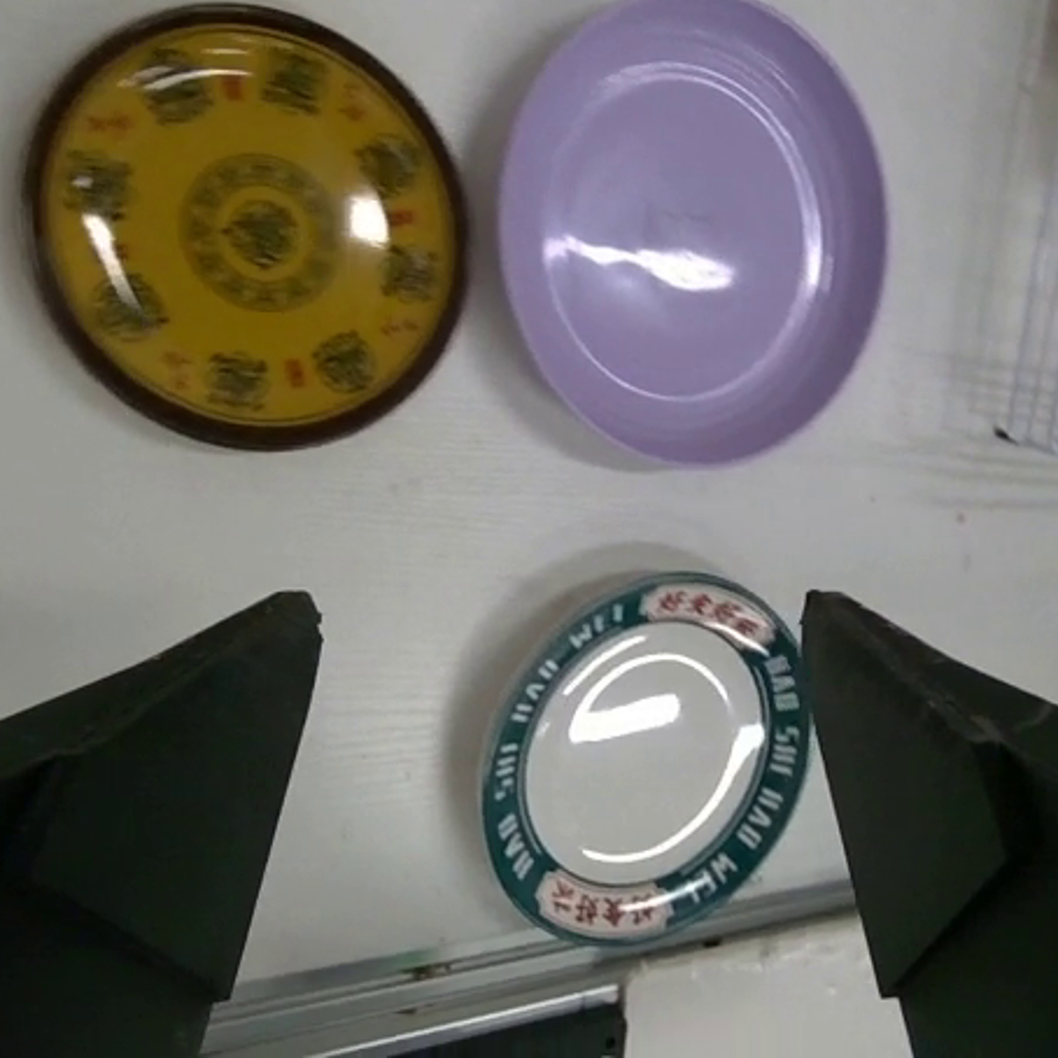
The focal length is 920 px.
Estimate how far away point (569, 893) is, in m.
0.418
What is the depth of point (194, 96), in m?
0.306
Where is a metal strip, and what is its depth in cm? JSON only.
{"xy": [367, 1010], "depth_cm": 40.1}
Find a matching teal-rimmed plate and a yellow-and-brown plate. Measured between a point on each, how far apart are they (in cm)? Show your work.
Matching teal-rimmed plate: at (653, 737), depth ≈ 43.6 cm
Yellow-and-brown plate: at (248, 229), depth ≈ 32.1 cm
Difference in the image plane ≈ 25.7 cm
Depth difference = 43.6 − 32.1 = 11.5 cm
Straight-line distance = √(difference in the image plane² + depth difference²) = √(25.7² + 11.5²) = 28.2 cm
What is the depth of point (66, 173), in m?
0.291
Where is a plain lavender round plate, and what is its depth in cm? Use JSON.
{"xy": [693, 213], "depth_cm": 40.5}
